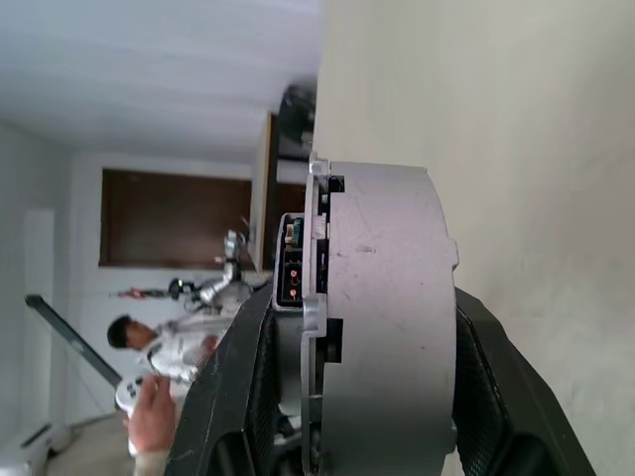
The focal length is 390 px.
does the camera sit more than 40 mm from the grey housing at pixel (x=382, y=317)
Yes
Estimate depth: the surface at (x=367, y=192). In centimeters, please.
About 8.4 cm
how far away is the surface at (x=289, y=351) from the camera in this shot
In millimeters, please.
About 79 mm
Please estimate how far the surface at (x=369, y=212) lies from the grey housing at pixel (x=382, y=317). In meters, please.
About 0.022 m
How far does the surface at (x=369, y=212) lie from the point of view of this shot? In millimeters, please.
About 80 mm
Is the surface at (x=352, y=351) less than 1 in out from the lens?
No
